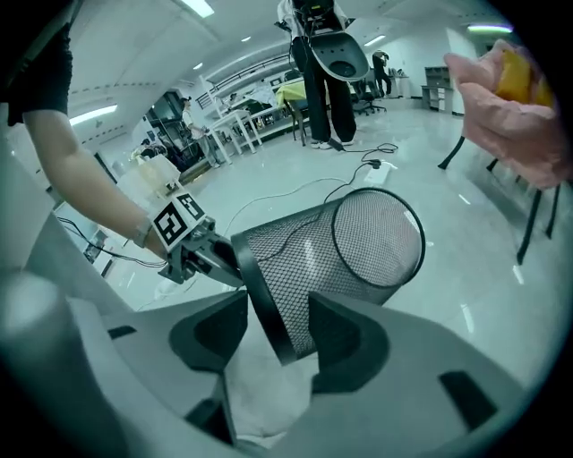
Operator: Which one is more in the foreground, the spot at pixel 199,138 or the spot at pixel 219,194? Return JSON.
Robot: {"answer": "spot at pixel 219,194"}
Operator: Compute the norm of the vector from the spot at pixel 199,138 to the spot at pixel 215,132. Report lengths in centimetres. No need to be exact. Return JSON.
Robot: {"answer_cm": 63}
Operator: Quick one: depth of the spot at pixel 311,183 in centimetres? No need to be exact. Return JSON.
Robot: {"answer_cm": 74}
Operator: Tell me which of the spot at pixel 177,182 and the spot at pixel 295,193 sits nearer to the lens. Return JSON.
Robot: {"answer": "spot at pixel 295,193"}
